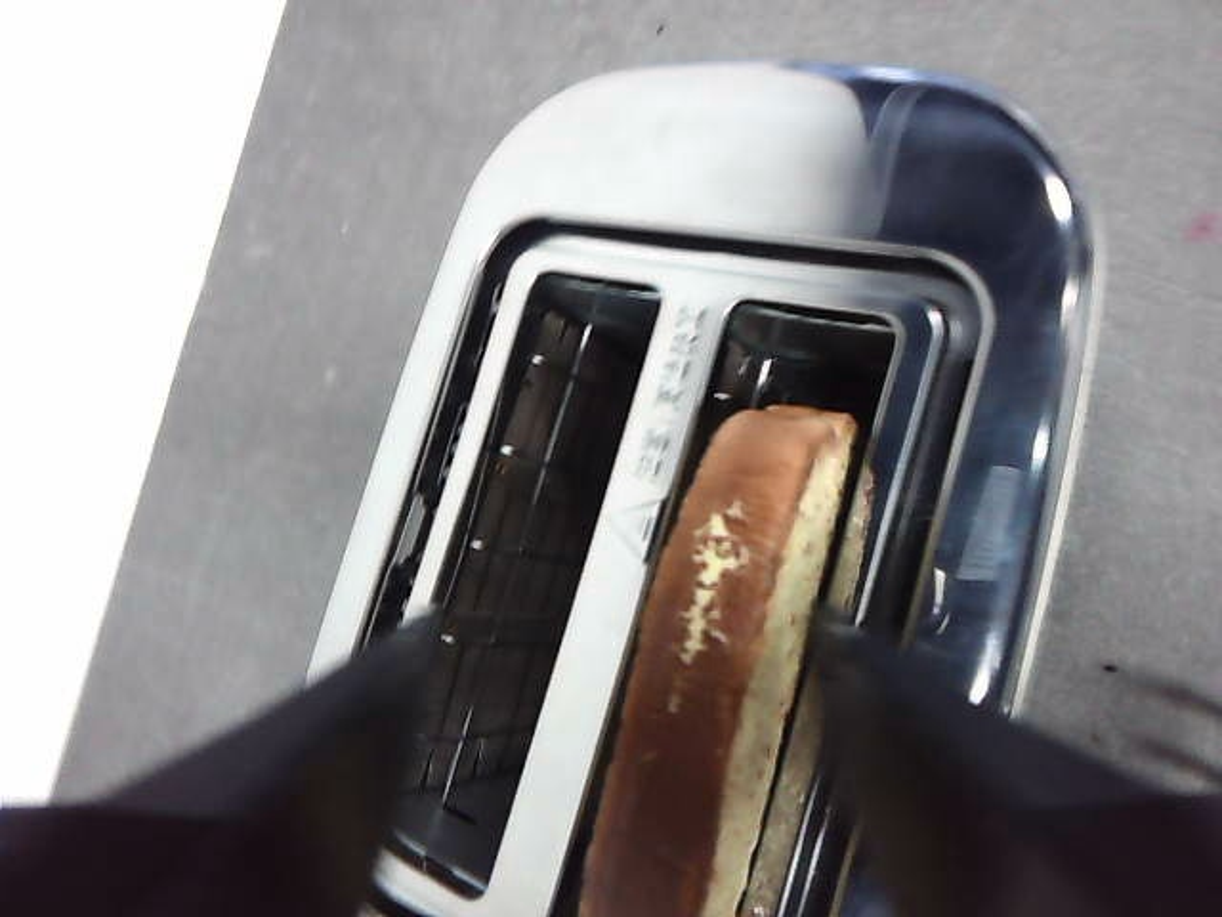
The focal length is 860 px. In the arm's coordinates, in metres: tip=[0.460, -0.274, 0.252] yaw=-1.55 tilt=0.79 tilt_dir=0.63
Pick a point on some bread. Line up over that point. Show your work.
Bread: at (745, 554)
Where the gripper would land: (634, 635)
Offset right in the image ≈ 0.017 m
Offset up in the image ≈ 0.012 m
Image right, in the arm's axes = (cos(yaw), sin(yaw)) = (cos(-1.55), sin(-1.55)) = (0.021, -1.000)
Image up, in the arm's axes = (-sin(yaw), cos(yaw)) = (1.000, 0.021)
Move = offset right * image right + offset up * image up = 0.017 * (0.021, -1.000) + 0.012 * (1.000, 0.021) = (0.012, -0.017) m
Goal = tip + move = (0.460, -0.274) + (0.012, -0.017) = (0.472, -0.291) m
Length of the move = sqrt(0.012^2 + (-0.017)^2) = 0.021 m
Lined up before moving (within 0.02 m)? 0.021 >= 0.02, so no
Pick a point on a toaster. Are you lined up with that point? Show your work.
Toaster: at (697, 243)
Where the gripper would land: (634, 635)
Offset right in the image ≈ -0.005 m (as if seen from straight overhead; perspective puts the point's pixel right of the landing spot)
Offset up in the image ≈ 0.089 m
Image right, in the arm's axes = (cos(yaw), sin(yaw)) = (cos(-1.55), sin(-1.55)) = (0.021, -1.000)
Image up, in the arm's axes = (-sin(yaw), cos(yaw)) = (1.000, 0.021)
Move = offset right * image right + offset up * image up = -0.005 * (0.021, -1.000) + 0.089 * (1.000, 0.021) = (0.089, 0.007) m
Goal = tip + move = (0.460, -0.274) + (0.089, 0.007) = (0.549, -0.267) m
Length of the move = sqrt(0.089^2 + 0.007^2) = 0.089 m
Lined up (within 0.02 m)? 0.089 >= 0.02, so no
